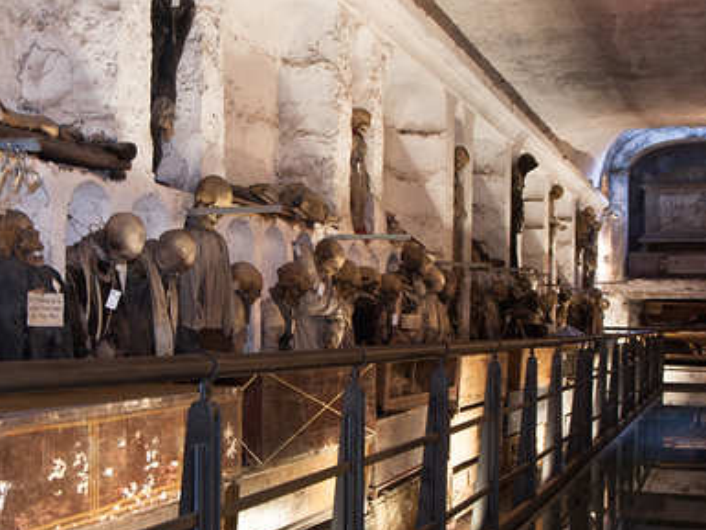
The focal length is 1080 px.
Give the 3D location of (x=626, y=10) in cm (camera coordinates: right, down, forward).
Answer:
(359, -335, 1473)

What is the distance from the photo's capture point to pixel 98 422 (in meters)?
3.60

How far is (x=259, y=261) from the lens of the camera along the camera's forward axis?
10.3 meters

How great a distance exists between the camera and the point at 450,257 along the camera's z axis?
16.1 meters

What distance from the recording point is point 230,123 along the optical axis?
11262mm

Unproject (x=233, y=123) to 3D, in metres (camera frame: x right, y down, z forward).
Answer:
(-1.26, -1.48, 11.34)

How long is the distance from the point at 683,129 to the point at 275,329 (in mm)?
22977

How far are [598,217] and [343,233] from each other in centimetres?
1902

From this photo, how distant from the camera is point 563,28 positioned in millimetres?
15618

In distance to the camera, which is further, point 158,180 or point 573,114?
point 573,114

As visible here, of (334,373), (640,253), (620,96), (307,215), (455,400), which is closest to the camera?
(334,373)

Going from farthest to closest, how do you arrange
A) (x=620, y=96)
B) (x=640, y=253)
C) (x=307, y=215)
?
(x=640, y=253) > (x=620, y=96) > (x=307, y=215)

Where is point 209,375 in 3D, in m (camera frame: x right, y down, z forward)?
(-0.32, 0.25, 2.39)

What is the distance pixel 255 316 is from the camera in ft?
32.6

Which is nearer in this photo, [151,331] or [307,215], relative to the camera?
[151,331]

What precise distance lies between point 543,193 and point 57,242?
17.4 meters

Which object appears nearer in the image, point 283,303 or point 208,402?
point 208,402

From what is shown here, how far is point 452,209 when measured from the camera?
16.1 metres

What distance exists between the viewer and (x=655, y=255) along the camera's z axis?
1226 inches

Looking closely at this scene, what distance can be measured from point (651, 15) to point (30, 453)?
13.4 metres

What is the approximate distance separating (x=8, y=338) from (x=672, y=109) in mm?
18773

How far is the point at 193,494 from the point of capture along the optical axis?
235 cm

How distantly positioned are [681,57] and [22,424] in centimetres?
1615
